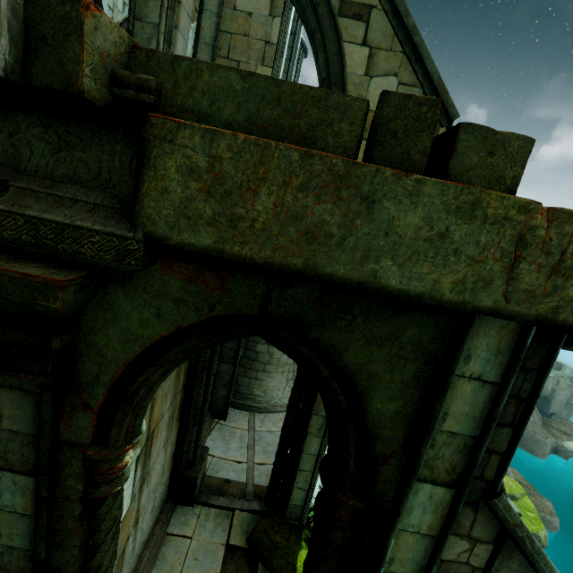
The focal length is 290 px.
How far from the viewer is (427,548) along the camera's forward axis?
2461 millimetres

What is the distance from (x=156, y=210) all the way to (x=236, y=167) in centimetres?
58

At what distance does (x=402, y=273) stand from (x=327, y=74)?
526 cm

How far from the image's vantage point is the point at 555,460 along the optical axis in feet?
72.3

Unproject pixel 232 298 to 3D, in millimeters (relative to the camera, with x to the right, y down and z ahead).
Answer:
(-397, 88, 2098)

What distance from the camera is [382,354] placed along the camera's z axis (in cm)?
217

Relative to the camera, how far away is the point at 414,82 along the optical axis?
5.30m

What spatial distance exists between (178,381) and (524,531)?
5.56m

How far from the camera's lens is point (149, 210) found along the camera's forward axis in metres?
1.81

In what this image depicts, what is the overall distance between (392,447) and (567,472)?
33375 millimetres

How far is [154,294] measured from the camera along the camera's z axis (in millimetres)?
2100

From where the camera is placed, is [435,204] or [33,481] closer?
[435,204]

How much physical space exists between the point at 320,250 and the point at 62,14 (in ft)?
6.06

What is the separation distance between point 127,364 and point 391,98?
8.54 feet

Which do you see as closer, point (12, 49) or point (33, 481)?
point (12, 49)

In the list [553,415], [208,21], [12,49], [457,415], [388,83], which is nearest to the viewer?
[12,49]

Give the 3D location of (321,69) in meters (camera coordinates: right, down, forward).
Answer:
(0.67, -4.10, 5.41)

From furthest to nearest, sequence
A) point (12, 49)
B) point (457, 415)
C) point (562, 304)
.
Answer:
point (457, 415), point (562, 304), point (12, 49)

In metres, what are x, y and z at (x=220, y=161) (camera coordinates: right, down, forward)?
(-0.40, -0.76, 1.73)

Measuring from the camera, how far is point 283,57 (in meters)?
9.05

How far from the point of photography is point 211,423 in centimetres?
1030

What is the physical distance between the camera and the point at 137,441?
2586 mm

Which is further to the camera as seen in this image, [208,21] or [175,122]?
[208,21]
